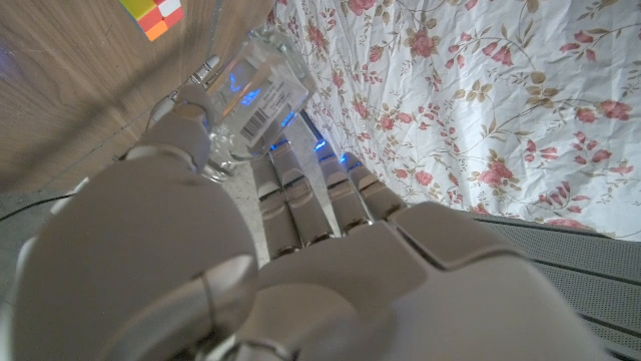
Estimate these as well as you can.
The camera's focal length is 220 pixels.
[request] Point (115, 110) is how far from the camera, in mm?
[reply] The depth is 460 mm.
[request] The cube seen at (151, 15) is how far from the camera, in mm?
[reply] The depth is 223 mm.
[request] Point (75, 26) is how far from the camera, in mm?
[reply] The depth is 238 mm.
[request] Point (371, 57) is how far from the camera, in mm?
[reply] The depth is 597 mm.
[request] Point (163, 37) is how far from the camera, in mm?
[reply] The depth is 379 mm.
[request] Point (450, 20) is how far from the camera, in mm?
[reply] The depth is 429 mm.
